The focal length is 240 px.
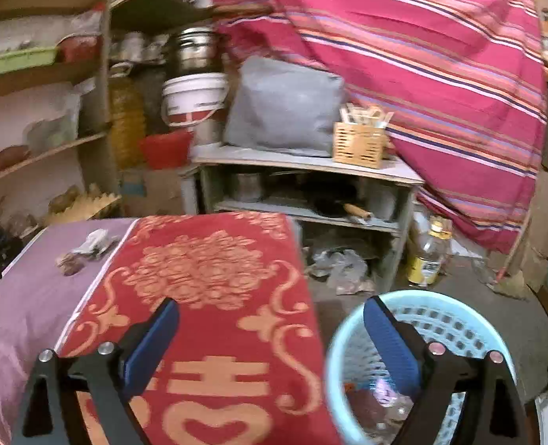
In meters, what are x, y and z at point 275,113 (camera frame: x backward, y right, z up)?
(-0.784, 0.007, 0.378)

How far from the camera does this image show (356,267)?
92.7 cm

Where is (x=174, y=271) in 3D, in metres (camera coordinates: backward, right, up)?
(-0.358, -0.158, -0.077)

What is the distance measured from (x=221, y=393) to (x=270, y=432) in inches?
2.45

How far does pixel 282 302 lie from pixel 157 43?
133.5 centimetres

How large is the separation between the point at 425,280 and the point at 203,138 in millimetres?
1174

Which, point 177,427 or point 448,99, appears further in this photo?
point 448,99

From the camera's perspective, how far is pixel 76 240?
0.42 meters

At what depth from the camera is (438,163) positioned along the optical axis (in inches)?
35.37

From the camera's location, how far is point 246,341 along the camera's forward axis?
0.25 metres

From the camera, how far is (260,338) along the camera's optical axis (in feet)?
0.82

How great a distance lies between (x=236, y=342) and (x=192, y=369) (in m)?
0.06

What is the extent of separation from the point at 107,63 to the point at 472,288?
1.96 meters

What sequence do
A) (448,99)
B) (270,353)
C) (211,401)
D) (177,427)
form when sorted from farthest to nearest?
(448,99), (270,353), (211,401), (177,427)

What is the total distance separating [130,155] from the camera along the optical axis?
2.934 ft

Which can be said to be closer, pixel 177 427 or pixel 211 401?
pixel 177 427

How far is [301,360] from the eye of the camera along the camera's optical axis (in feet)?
0.73

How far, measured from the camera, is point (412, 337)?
0.241ft

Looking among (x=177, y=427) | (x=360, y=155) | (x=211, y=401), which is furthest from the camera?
(x=360, y=155)

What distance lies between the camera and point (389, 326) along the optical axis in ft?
0.28

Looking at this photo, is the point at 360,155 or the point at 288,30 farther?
the point at 288,30

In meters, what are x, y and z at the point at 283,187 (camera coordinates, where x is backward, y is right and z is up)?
(-1.060, 0.042, 0.153)

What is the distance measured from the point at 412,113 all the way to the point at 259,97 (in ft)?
2.12
